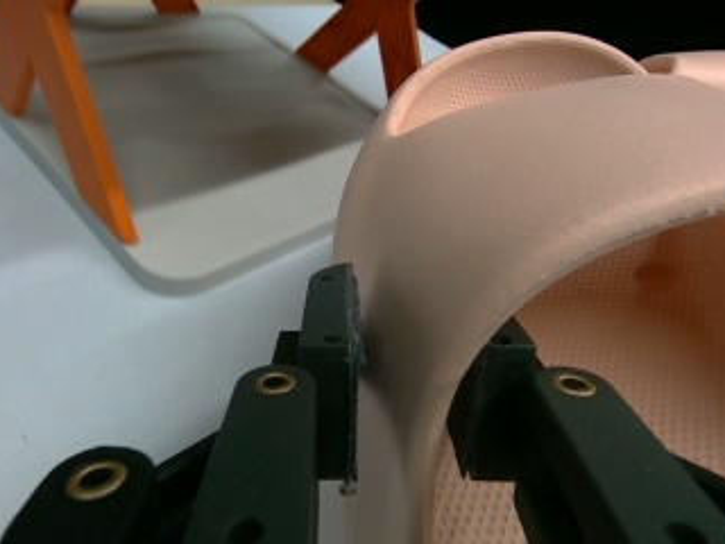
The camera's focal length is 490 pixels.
what depth is point x=53, y=255 at
(a) 3.2 centimeters
(b) 11.2 centimeters
(c) 6.0 centimeters
(d) 20.8 centimeters
d
What's the as-the-crow-flies distance from point x=340, y=391 to point x=103, y=94?
(a) 14.7 centimeters
(b) 29.1 centimeters
b
Which one is farther, camera-wise: point x=535, y=504 or point x=189, y=82?
(a) point x=535, y=504
(b) point x=189, y=82
b
Let me know whether point x=340, y=391 is farther from the camera than 16 centimeters.
(a) Yes
(b) No
b
Camera distance of point x=533, y=232?
(a) 7.2 centimeters
(b) 4.0 centimeters
(c) 2.3 centimeters
(d) 1.3 centimeters
a
Could you tell me how far apart point x=535, y=504 and point x=533, y=232 really are?
(a) 9.2 centimeters
(b) 6.0 centimeters
(c) 14.2 centimeters
(d) 3.9 centimeters
d
How far away from the viewer does point x=103, y=94 sit?
(a) 118.8 centimeters
(b) 58.7 centimeters
(c) 29.0 centimeters
(d) 14.3 centimeters
c
How far does point x=94, y=46 lie from the point of view of this shot?
(a) 19.7 centimeters
(b) 32.5 centimeters
(c) 53.8 centimeters
b
